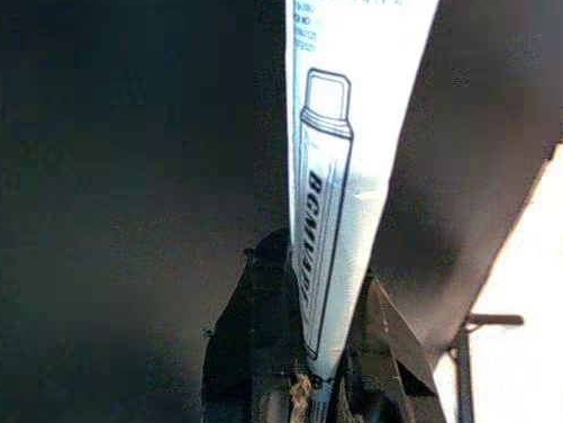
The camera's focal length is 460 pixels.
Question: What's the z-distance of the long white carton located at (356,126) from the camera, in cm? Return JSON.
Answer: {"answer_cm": 5.7}

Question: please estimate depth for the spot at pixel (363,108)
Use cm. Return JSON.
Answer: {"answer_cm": 5.7}

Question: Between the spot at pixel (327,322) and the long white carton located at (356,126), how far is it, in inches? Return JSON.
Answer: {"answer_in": 1.1}

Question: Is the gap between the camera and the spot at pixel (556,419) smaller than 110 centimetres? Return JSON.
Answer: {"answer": true}

